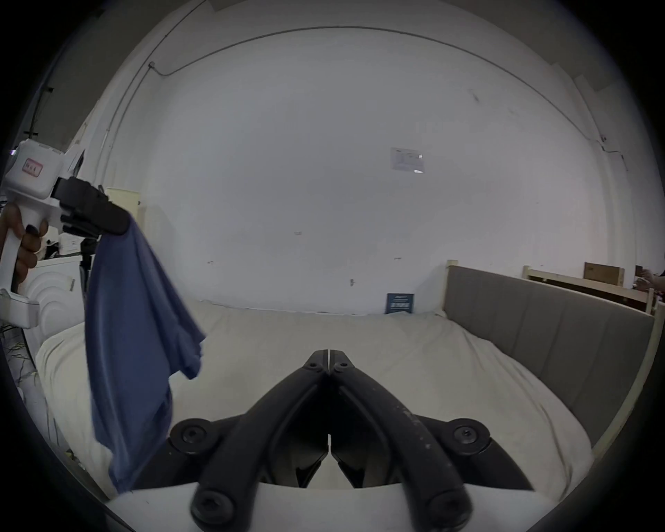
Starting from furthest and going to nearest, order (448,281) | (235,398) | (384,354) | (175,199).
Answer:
(175,199) > (448,281) > (384,354) > (235,398)

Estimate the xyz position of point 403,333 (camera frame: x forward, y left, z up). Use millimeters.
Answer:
(822, -319, -301)

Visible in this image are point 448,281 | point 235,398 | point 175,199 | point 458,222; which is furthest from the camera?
point 175,199

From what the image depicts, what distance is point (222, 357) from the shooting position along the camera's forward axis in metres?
0.556

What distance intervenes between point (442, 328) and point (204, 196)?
170.9 centimetres

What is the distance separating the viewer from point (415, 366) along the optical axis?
55.0 centimetres

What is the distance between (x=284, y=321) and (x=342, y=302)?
1.293 ft

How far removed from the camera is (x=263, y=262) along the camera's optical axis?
120.1 cm

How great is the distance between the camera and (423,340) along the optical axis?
722 mm

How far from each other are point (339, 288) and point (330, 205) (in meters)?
0.502

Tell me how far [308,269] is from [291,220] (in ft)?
1.038

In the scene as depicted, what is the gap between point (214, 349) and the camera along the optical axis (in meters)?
0.594

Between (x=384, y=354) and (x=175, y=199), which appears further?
(x=175, y=199)

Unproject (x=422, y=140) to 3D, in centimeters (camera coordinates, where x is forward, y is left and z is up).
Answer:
(106.9, -60.7, 85.2)

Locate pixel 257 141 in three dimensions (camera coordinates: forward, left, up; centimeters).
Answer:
(112.2, 52.4, 86.9)

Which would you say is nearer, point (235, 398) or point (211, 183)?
point (235, 398)

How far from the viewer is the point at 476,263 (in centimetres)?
113.0

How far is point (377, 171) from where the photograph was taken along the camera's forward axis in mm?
1113

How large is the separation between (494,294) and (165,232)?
7.116ft

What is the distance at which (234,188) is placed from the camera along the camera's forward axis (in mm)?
1165

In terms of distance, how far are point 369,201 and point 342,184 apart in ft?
0.638

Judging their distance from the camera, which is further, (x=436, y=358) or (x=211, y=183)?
(x=211, y=183)

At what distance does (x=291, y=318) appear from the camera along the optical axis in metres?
1.005
